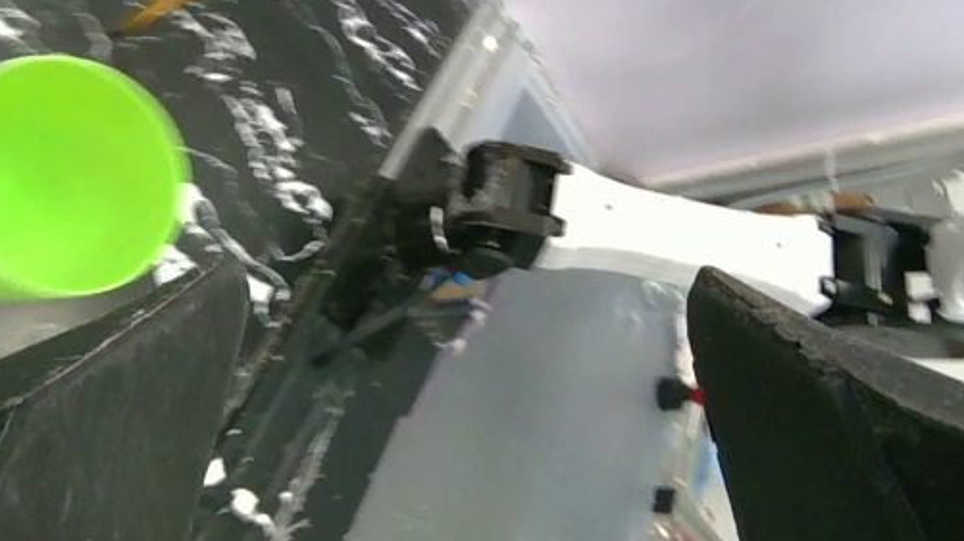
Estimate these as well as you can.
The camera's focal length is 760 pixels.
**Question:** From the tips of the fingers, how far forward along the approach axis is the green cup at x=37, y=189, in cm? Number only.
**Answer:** 11.4

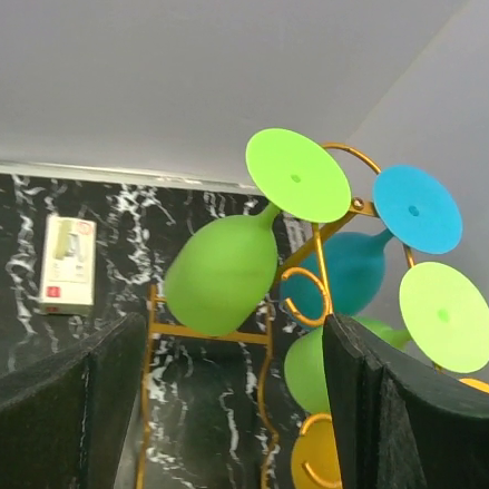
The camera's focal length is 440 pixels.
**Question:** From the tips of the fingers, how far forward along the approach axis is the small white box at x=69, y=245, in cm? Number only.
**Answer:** 27.2

